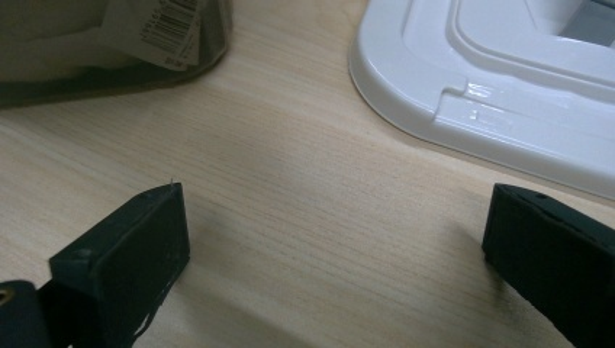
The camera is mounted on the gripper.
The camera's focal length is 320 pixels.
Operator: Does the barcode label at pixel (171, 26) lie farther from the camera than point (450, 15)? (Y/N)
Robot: N.
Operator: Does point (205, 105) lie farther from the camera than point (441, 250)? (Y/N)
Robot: Y.
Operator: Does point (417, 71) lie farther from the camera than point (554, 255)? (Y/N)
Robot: Y.
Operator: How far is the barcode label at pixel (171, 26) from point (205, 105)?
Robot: 2.9 cm.
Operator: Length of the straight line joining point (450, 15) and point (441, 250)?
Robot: 9.6 cm.
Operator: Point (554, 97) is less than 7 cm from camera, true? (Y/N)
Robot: N.
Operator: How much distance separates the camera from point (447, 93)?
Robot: 11.2 cm.
